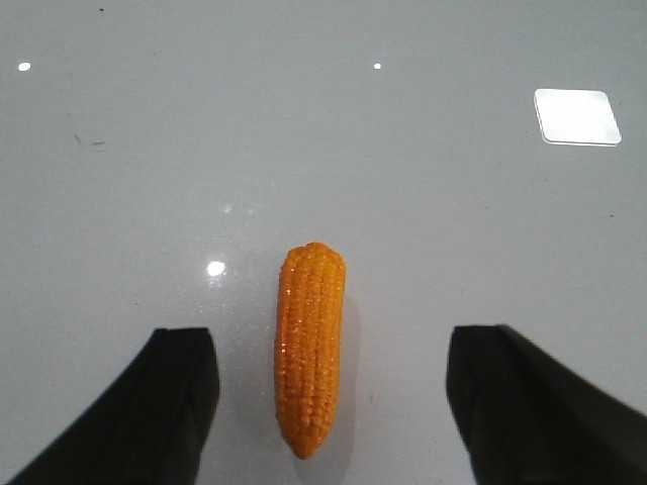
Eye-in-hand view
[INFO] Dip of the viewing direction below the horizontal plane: 57°
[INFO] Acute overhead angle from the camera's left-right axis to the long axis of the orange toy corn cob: 87°
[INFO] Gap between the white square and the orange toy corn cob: 24.3 centimeters
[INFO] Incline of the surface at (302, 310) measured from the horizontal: 5°
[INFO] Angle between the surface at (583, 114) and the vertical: 89°
